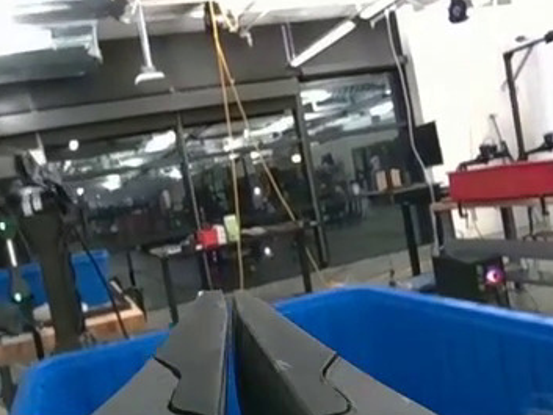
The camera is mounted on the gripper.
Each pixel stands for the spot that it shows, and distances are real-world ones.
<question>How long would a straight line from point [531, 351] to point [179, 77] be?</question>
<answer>4.67 meters.</answer>
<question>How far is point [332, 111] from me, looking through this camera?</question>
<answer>5.29 meters.</answer>
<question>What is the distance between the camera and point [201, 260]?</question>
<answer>4.61 meters.</answer>
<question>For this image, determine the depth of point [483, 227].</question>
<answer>3.92 meters.</answer>
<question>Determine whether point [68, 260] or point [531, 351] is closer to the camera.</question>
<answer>Point [531, 351].</answer>
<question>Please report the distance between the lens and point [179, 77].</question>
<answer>4.78 meters.</answer>
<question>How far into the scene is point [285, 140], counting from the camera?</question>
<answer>5.10 meters.</answer>
